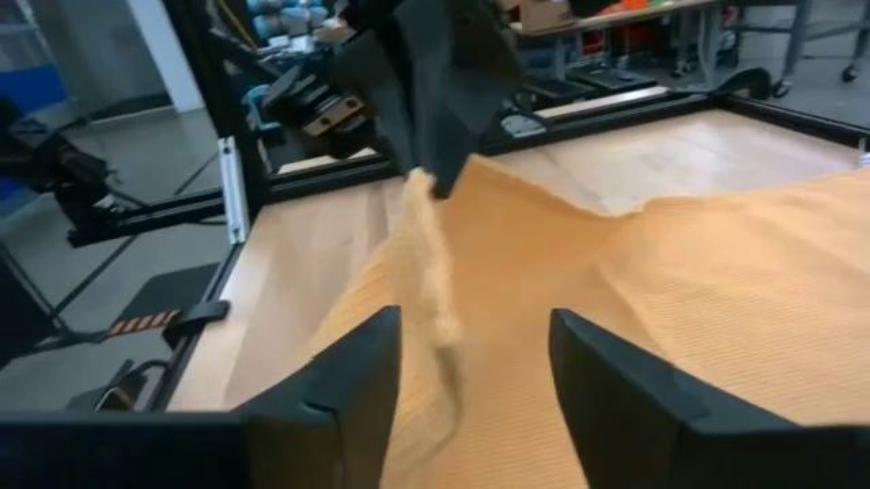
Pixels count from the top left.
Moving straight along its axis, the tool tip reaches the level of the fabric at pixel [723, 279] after 218mm.
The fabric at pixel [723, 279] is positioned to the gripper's right.
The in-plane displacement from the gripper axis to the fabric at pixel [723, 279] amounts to 213mm right and 89mm down.
